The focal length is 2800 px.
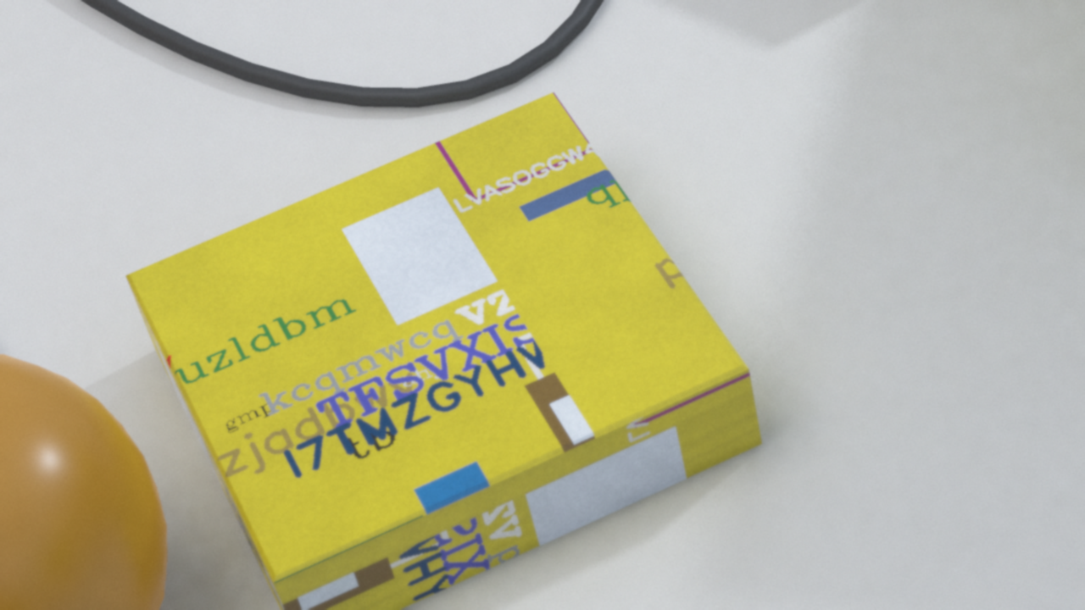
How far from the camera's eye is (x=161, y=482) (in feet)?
1.696

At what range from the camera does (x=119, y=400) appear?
53.3cm

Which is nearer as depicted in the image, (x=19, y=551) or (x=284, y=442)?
(x=19, y=551)

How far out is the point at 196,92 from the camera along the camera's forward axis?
591 mm

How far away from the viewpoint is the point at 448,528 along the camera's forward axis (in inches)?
18.80

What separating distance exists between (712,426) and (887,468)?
32 millimetres

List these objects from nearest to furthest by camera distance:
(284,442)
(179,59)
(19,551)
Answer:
(19,551), (284,442), (179,59)

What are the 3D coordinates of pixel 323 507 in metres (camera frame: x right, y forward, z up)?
(-0.037, 0.477, -0.034)

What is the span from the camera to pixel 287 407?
494 mm

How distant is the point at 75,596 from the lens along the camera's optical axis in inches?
17.53

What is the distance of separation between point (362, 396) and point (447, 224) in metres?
0.043

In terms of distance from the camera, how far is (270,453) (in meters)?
0.488

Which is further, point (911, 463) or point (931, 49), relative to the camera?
point (931, 49)

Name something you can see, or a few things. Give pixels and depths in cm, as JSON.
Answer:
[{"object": "box", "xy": [442, 364], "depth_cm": 49.5}]

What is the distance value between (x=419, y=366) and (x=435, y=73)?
105 mm

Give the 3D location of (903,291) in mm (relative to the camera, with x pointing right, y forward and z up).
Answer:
(67, 518, 2)

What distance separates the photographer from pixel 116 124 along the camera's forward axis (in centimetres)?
58.9

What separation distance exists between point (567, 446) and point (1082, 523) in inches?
3.47
